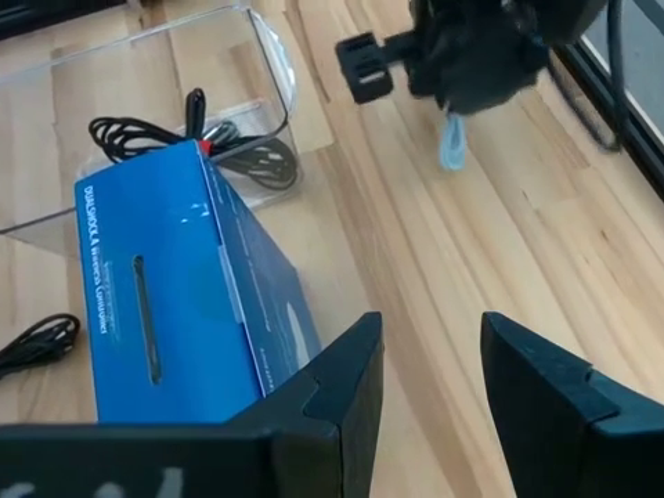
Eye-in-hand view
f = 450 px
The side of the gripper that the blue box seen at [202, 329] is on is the left.
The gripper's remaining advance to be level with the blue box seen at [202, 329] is 6.4 centimeters.
